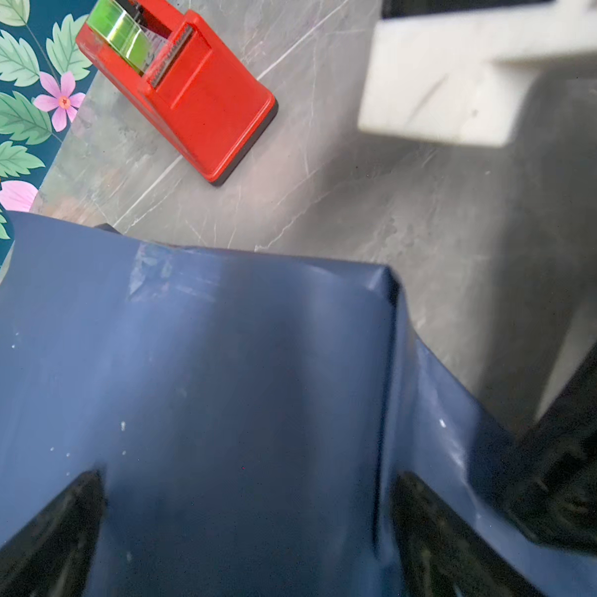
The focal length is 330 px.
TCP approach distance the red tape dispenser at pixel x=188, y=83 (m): 0.140
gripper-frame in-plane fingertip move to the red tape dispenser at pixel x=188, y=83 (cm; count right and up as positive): -3.0, 10.5
